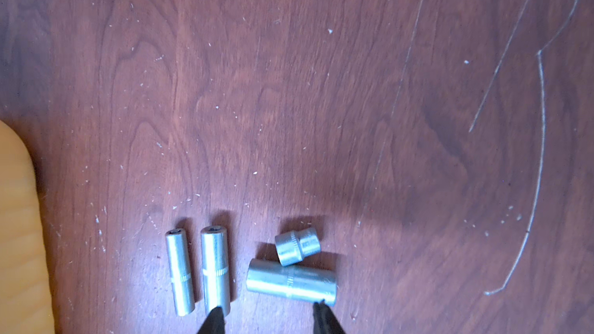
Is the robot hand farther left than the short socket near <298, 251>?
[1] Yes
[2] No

1

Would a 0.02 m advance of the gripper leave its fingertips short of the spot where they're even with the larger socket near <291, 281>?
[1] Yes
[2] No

1

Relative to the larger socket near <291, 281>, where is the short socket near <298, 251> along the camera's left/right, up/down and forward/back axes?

Right by 0.003 m, up by 0.015 m, back by 0.002 m

